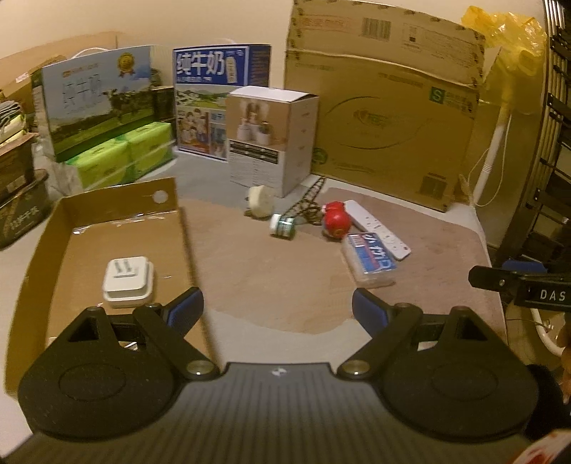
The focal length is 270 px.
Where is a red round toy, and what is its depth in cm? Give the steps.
Location: (335, 223)
Edge pixels: (322, 224), (350, 217)
Size in pixels = √((350 − 322)² + (224 − 217)²) = 29 px
Physical size ≈ 4.5 cm
Distance = focal length × physical size ÷ size in pixels = 270 × 4.5 ÷ 29 = 41.9 cm
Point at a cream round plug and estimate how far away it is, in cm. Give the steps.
Location: (259, 205)
Edge pixels: (260, 185), (260, 218)
Size in pixels = 218 − 185 = 33 px
Physical size ≈ 5.5 cm
Distance = focal length × physical size ÷ size in pixels = 270 × 5.5 ÷ 33 = 45.0 cm
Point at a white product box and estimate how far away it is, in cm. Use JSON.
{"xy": [271, 139], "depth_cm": 44.2}
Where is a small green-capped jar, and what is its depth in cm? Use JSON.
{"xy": [282, 225], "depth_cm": 39.1}
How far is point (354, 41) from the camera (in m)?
0.40
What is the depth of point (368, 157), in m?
0.52
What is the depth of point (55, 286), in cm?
26.8
